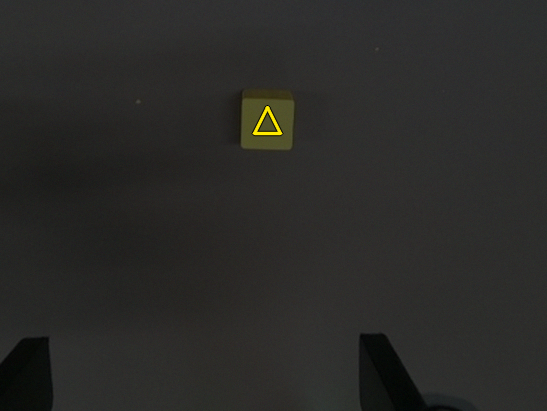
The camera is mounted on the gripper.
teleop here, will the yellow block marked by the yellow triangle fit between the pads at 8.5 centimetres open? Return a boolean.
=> True
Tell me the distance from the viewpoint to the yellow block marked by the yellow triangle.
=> 49.6 centimetres
